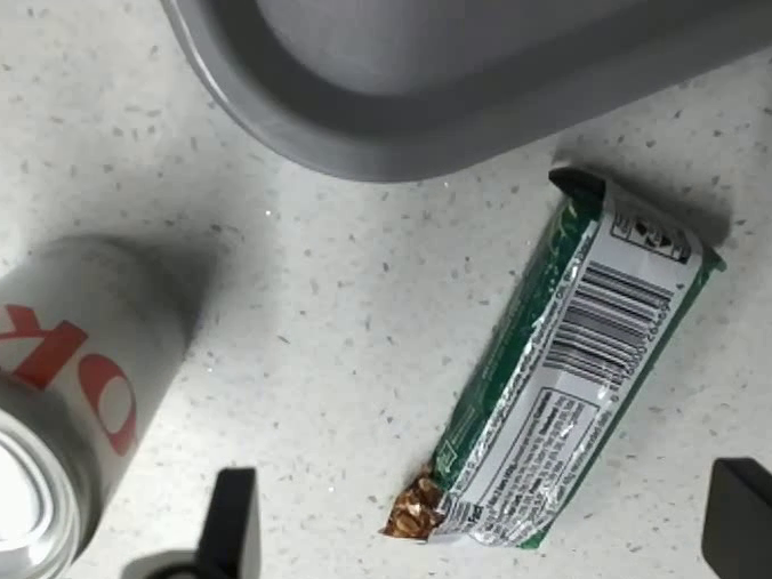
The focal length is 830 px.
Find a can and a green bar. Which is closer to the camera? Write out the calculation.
Can: at (16, 423), depth ≈ 15.9 cm
Green bar: at (557, 378), depth ≈ 23.9 cm
Depths: 15.9 < 23.9
Closer to the camera: can
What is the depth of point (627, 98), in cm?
21.1
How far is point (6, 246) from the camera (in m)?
0.254
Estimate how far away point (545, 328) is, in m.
0.233
